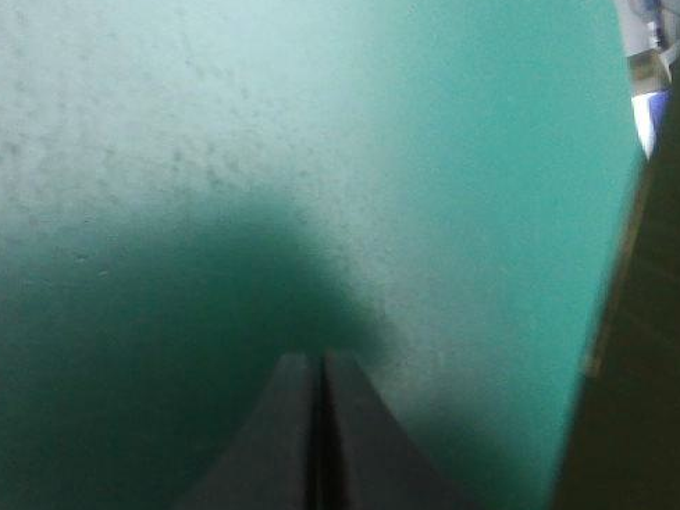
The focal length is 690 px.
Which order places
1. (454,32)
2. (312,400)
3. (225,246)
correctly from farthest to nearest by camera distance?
(454,32) > (225,246) > (312,400)

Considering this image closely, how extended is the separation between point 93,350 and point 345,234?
0.174 meters

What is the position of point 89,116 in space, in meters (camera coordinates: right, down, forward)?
(-0.107, -0.060, 0.290)

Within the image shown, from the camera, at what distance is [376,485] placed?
7.9 cm

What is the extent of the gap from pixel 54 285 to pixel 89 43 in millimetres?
110

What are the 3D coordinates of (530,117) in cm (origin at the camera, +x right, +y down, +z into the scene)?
(17.4, -12.6, 63.3)

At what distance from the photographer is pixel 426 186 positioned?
47.8 centimetres

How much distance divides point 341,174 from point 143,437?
198mm

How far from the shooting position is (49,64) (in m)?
0.280

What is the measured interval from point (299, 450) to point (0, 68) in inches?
9.43

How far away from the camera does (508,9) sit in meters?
0.652

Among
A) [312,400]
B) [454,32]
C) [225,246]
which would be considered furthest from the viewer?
[454,32]

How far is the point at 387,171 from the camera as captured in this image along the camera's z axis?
0.448 metres

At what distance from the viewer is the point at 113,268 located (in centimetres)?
28.4

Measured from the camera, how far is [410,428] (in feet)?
1.336

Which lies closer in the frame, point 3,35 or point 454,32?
point 3,35

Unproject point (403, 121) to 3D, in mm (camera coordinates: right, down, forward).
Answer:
(44, -93, 476)

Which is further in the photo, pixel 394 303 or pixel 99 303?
pixel 394 303

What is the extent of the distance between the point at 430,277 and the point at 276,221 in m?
0.136

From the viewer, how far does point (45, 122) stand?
0.897 ft

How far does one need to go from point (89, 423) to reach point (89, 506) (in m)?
0.030

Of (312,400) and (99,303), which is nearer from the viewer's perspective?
(312,400)

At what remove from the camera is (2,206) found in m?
0.253
